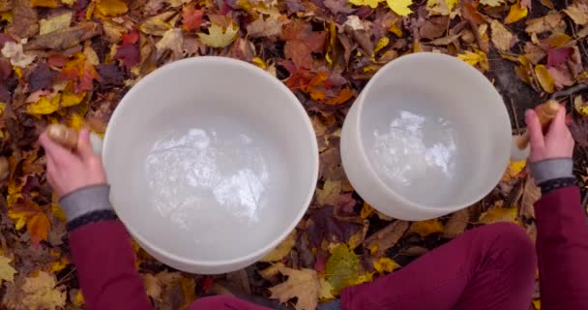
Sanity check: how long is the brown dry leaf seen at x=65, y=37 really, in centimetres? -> 12.6 centimetres.
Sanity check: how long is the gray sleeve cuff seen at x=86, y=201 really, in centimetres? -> 6.6 centimetres.
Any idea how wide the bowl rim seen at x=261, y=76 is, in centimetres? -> 30.8 centimetres.
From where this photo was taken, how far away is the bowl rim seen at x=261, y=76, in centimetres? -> 133.9 centimetres.
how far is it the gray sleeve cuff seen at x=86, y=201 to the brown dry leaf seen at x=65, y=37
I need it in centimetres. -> 39.1 centimetres.
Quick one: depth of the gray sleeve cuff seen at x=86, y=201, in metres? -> 1.175 metres.
